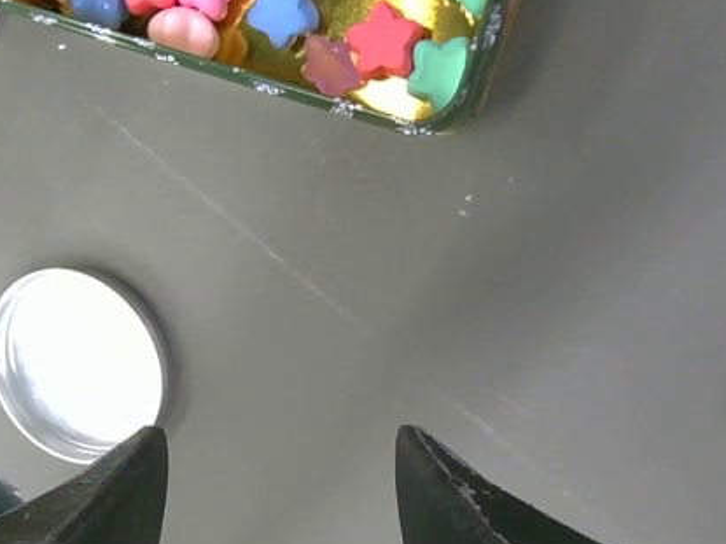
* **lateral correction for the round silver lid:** 9.4 cm left.
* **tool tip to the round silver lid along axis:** 11.5 cm.
